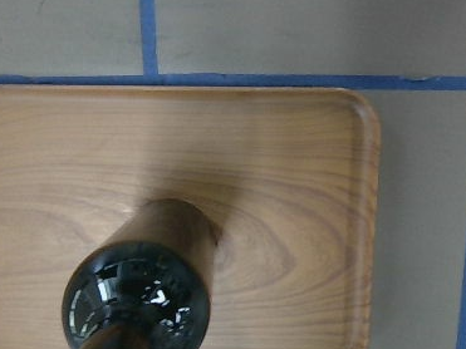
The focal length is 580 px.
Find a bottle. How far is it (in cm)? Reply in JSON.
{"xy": [136, 298], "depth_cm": 26.8}
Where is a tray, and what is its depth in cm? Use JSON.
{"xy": [50, 166], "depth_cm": 41.9}
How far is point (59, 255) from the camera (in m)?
0.436
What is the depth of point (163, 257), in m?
0.286
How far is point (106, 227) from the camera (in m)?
0.433
